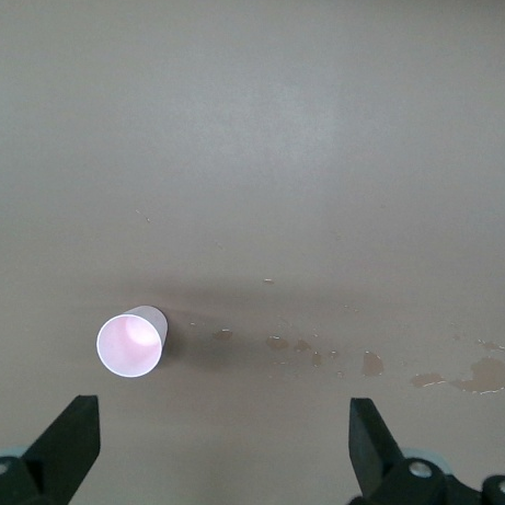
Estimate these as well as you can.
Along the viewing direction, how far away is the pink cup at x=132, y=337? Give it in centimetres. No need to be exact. 57cm from the camera.
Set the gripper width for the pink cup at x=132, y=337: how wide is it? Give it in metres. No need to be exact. It measures about 0.09m.
